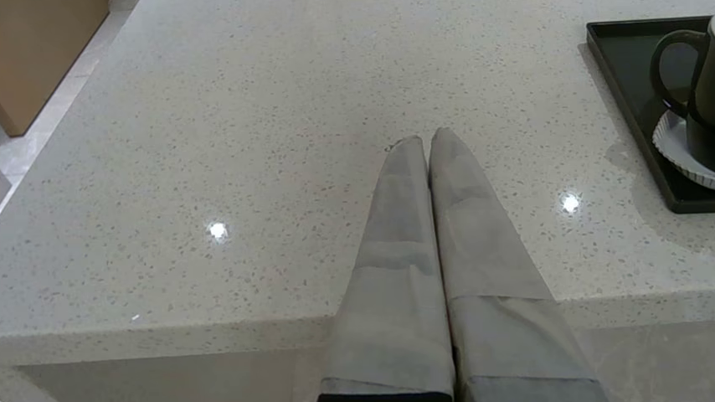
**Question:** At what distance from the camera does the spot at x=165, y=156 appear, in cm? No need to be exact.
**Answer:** 48 centimeters

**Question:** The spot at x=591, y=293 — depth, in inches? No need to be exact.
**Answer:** 13 inches

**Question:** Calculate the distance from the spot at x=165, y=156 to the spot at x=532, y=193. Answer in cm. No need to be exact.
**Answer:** 31 centimeters

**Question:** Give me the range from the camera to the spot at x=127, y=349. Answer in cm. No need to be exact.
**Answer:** 37 centimeters

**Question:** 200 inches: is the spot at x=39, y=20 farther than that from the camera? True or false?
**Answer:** false

